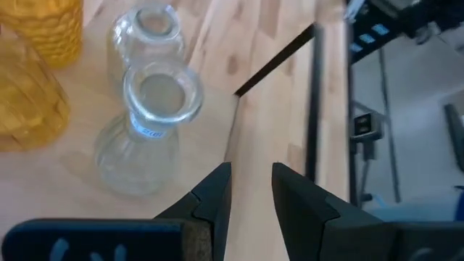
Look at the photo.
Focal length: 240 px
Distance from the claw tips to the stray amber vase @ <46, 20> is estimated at 0.176 metres.
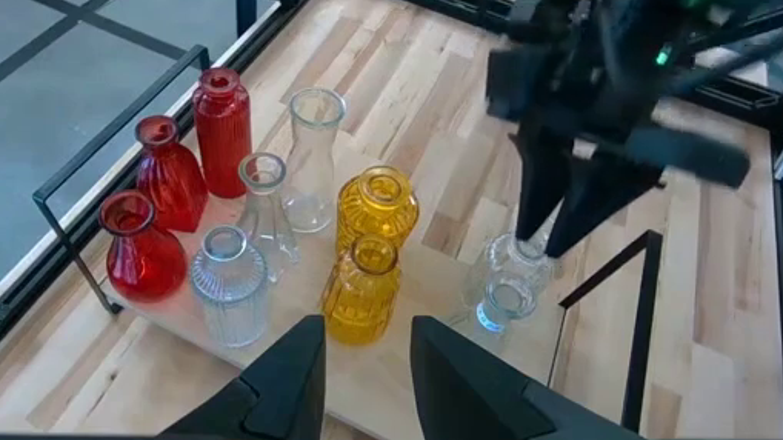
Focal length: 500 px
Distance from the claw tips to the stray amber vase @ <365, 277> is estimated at 0.265 metres.
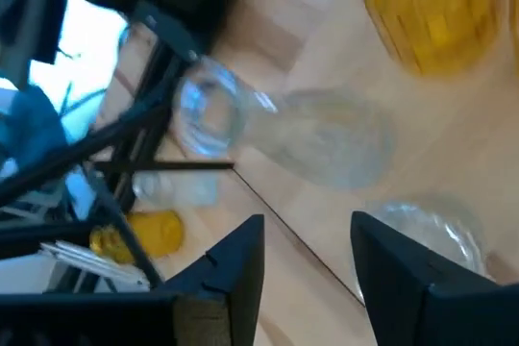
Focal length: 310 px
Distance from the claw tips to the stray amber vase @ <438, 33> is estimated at 0.120 metres.
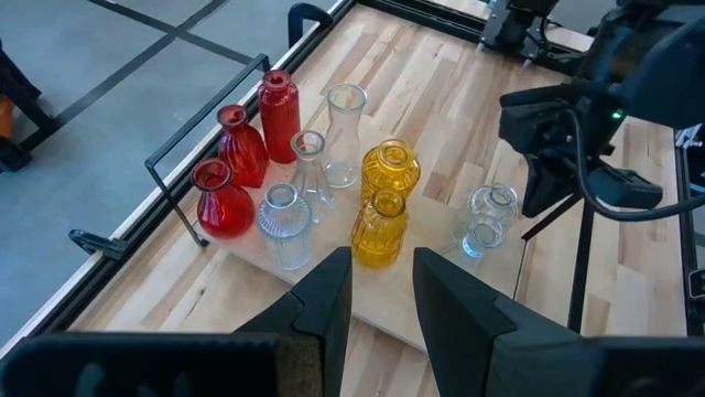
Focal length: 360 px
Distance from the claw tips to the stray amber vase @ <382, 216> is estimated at 0.261 metres.
